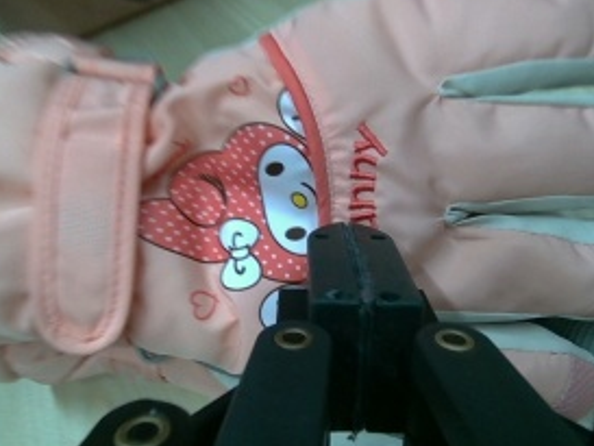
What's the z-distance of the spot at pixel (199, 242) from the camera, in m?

0.125 metres

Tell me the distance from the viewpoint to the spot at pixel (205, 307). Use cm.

10.3 centimetres

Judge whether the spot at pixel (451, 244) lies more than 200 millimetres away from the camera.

No

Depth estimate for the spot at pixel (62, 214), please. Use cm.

11.7 centimetres

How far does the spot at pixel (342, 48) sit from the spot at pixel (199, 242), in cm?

6.0 centimetres

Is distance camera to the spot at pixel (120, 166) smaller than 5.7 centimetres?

No

